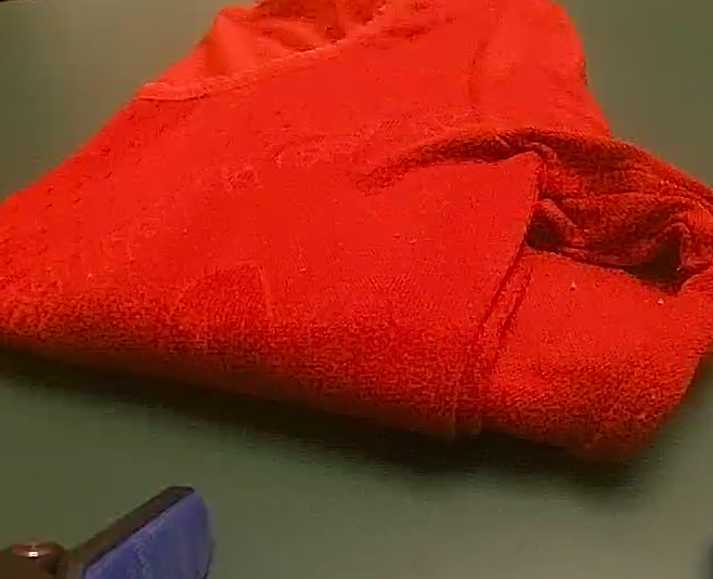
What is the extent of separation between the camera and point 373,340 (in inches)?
6.63

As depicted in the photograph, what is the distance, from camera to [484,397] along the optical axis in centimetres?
16.1

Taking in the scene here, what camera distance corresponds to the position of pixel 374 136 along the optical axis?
9.20 inches

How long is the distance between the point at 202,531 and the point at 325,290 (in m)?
0.061

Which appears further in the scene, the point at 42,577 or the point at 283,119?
the point at 283,119

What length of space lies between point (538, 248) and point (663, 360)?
0.050 meters

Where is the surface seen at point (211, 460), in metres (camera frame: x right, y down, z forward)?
(-0.033, 0.037, 0.177)

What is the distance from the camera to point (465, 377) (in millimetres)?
161

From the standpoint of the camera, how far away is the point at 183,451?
0.179 meters

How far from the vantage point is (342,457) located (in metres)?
0.174

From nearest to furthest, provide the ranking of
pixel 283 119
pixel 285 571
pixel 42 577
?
1. pixel 42 577
2. pixel 285 571
3. pixel 283 119

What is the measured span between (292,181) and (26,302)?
77 millimetres

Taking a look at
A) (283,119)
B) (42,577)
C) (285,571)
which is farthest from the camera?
(283,119)

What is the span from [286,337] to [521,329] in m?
0.050

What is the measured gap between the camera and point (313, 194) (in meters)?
0.210

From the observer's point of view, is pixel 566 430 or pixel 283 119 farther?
pixel 283 119

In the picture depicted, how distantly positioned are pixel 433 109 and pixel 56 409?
0.472ft

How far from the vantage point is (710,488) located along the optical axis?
0.158 meters

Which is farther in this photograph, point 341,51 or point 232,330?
point 341,51

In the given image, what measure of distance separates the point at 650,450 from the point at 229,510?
0.303ft

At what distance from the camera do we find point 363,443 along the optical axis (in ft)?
0.581

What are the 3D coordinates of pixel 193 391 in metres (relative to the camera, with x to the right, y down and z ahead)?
(-0.040, 0.024, 0.195)

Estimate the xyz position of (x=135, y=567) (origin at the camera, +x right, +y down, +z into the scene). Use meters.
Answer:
(-0.033, 0.039, 0.110)
